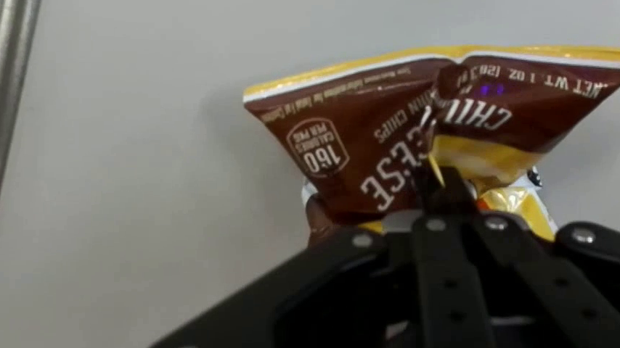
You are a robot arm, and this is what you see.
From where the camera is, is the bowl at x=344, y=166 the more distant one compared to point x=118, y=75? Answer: not found
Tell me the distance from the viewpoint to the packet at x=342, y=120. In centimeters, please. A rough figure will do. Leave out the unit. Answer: 16
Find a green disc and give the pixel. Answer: no green disc visible
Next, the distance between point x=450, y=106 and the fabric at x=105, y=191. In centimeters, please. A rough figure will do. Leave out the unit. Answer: not in view
